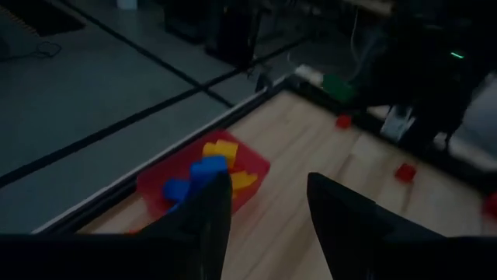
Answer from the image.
The off-center distance of the red bin near (159, 180) from the gripper centerline is 15.4 centimetres to the left.
Relative to the camera, the red bin near (159, 180) sits at a depth of 39.7 centimetres.
